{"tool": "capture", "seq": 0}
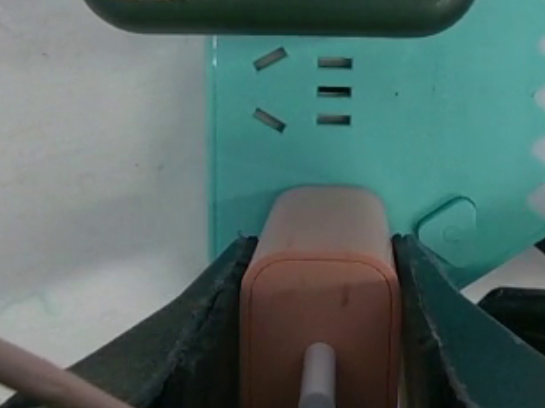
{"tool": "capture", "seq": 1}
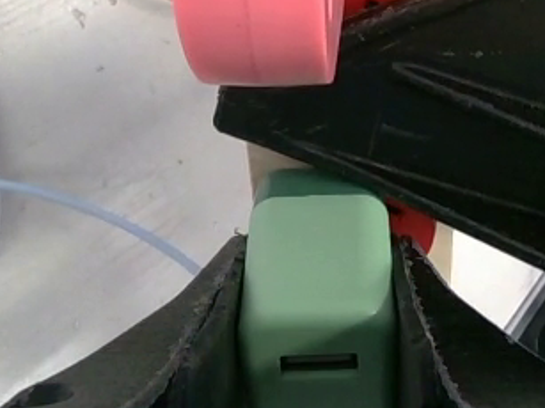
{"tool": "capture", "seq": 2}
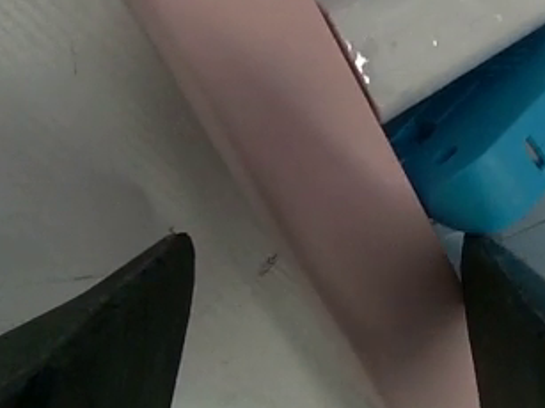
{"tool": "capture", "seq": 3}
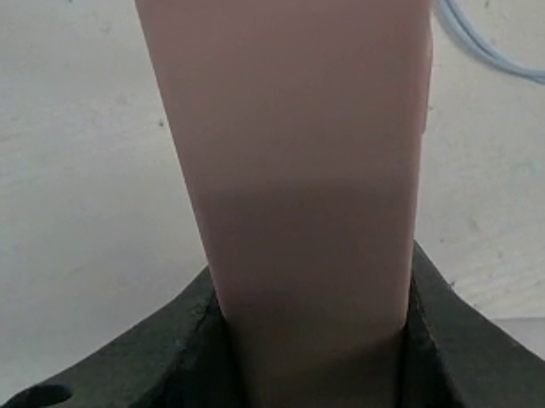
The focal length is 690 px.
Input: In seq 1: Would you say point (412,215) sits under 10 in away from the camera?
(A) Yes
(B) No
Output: A
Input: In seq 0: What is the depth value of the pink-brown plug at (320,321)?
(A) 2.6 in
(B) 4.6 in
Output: B
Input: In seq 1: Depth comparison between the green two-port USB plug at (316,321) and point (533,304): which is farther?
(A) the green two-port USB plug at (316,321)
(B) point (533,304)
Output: B
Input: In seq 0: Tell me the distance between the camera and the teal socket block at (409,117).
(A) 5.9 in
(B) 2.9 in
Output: A
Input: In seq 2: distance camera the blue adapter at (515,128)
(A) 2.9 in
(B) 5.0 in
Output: B
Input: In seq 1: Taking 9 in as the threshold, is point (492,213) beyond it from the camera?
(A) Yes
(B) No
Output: B
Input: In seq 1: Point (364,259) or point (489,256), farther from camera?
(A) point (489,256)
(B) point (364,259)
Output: A
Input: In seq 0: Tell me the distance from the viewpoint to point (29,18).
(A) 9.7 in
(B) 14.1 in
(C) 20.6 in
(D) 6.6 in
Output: D
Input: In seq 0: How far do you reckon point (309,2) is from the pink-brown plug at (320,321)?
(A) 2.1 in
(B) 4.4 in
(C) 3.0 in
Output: A
